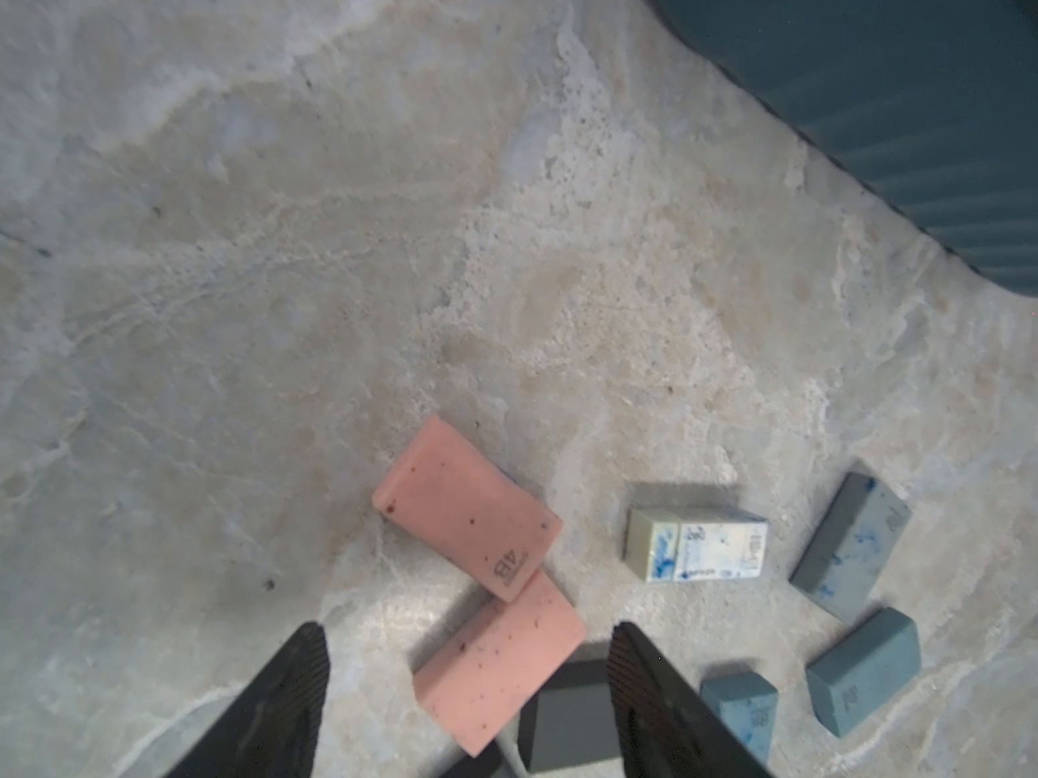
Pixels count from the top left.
If the white eraser seen at (698,543) gets towed away from the middle of the image, which side goes first, right or left? -> Right
Would it be wrong to deny that the white eraser seen at (698,543) is to the right of the pink eraser seen at (497,671), from the camera's perspective? -> Yes
